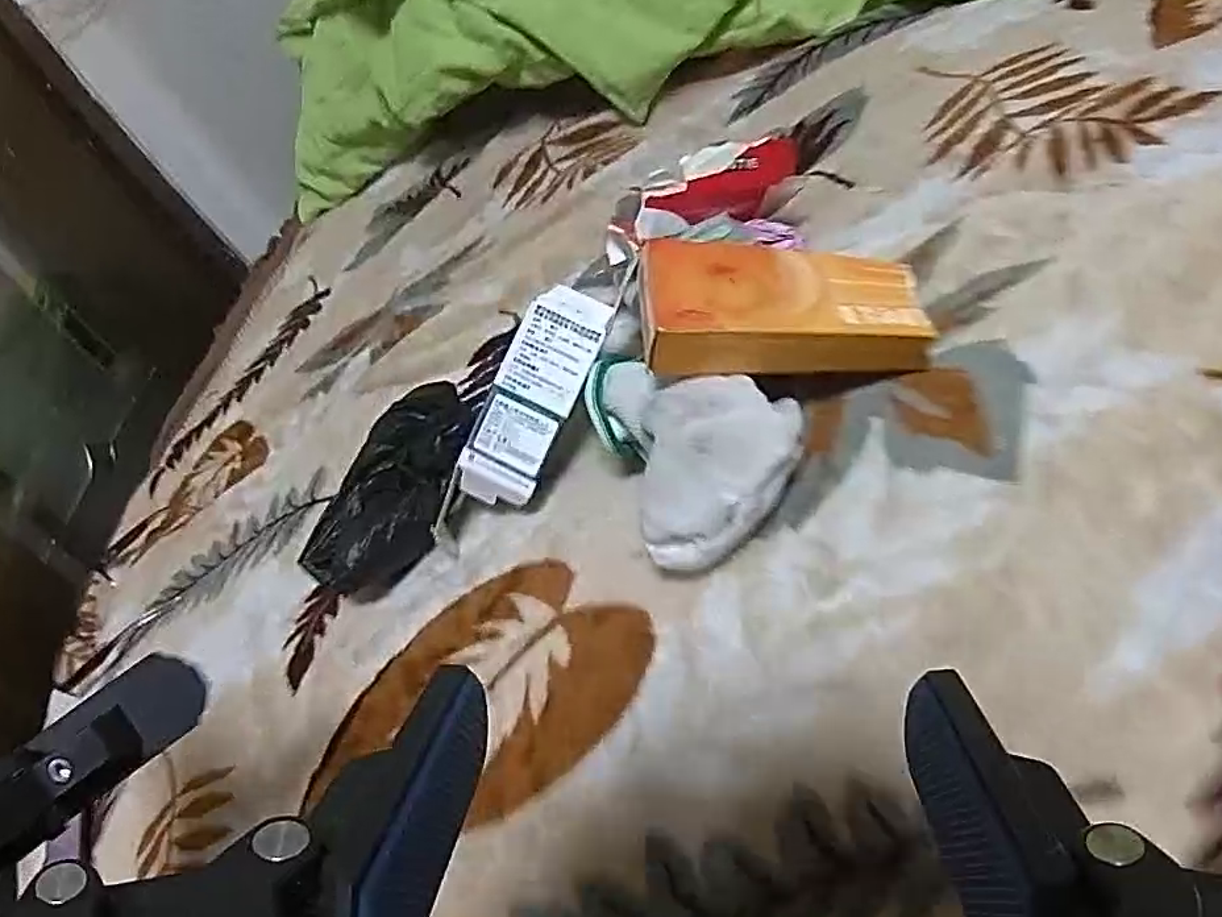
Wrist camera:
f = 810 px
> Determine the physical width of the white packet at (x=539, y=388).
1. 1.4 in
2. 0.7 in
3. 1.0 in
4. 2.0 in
1. 1.4 in
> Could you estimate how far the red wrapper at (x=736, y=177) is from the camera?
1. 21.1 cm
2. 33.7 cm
2. 33.7 cm
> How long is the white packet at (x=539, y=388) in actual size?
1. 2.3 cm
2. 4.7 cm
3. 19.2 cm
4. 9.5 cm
4. 9.5 cm
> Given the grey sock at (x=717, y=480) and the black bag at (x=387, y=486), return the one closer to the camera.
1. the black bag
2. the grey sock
2. the grey sock
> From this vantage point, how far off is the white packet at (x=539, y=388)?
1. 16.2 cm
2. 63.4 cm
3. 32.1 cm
3. 32.1 cm
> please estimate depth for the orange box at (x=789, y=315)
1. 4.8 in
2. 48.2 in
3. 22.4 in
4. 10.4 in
4. 10.4 in
